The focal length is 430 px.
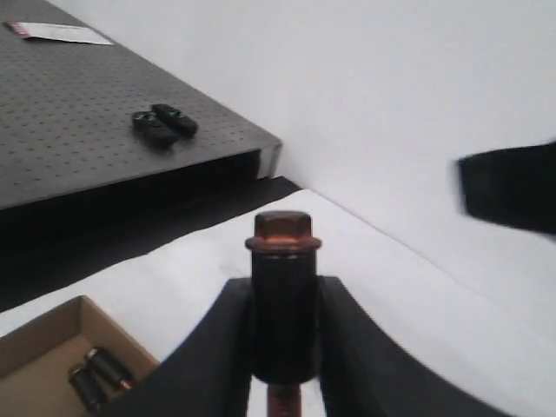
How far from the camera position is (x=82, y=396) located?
372 millimetres

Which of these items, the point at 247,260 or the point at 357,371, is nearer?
the point at 357,371

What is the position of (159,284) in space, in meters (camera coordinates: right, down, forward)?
(-0.143, 0.114, 0.518)

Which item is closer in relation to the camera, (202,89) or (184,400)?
(184,400)

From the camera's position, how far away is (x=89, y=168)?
0.580 metres

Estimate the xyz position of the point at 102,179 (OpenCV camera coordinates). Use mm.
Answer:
(-231, -14, 565)

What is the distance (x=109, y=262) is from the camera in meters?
0.532

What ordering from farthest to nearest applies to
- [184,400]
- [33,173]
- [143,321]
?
[33,173]
[143,321]
[184,400]

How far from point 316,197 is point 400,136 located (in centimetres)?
19.6

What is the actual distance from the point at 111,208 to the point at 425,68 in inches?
18.72

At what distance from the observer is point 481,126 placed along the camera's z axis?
0.579 m

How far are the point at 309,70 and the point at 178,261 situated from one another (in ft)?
1.271

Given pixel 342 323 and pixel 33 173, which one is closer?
pixel 342 323

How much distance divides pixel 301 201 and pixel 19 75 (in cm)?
54.6

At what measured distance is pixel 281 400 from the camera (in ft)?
0.346

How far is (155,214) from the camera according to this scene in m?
0.635

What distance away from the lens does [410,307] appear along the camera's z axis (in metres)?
0.588

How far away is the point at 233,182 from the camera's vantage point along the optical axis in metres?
0.761

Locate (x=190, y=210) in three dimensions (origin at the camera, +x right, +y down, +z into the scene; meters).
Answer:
(-0.136, 0.032, 0.663)

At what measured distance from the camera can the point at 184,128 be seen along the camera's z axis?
0.715 meters

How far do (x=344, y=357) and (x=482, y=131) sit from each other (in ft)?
1.890

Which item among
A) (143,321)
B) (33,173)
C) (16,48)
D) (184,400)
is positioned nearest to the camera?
(184,400)

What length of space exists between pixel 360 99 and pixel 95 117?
43.0cm
